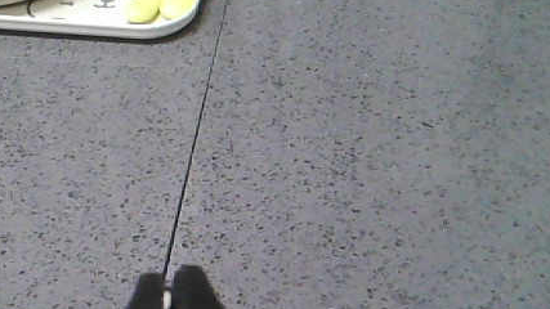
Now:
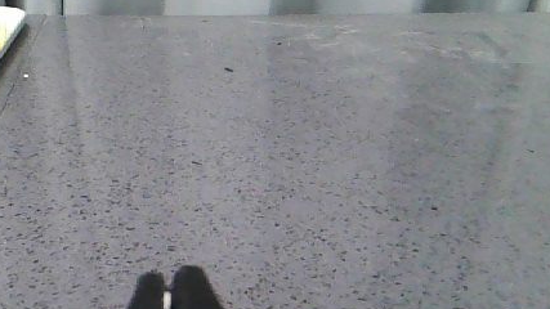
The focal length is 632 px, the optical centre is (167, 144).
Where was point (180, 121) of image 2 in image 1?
[409, 59]
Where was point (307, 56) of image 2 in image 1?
out of view
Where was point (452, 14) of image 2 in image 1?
out of view
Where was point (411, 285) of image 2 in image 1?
out of view
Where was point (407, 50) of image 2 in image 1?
out of view
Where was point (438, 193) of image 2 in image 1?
out of view
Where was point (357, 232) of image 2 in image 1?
out of view
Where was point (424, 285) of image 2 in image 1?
out of view
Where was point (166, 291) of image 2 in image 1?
on the gripper
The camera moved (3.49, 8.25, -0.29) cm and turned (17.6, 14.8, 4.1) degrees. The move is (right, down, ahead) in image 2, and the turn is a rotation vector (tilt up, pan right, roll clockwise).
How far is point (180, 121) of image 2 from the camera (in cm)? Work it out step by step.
Match in image 1: (409, 59)
Lens distortion: small
With the camera's turn undone = (409, 59) rotated by (-17.6, -14.8, -4.1) degrees = (235, 244)
Shift in y = 244 - 121 = 123 px
Pixels from centre = 244 - 144 = 100 px
Depth = (focal length * move down - pixels from centre * move ahead) / shift = (632 * 8.25 - 100 * (-0.29)) / 123 = (5214 - (-29)) / 123 = 5243 / 123 = 42.6 cm
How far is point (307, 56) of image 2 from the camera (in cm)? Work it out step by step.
Match in image 1: out of view, so can't triangulate
Estimated depth: about 56.7 cm
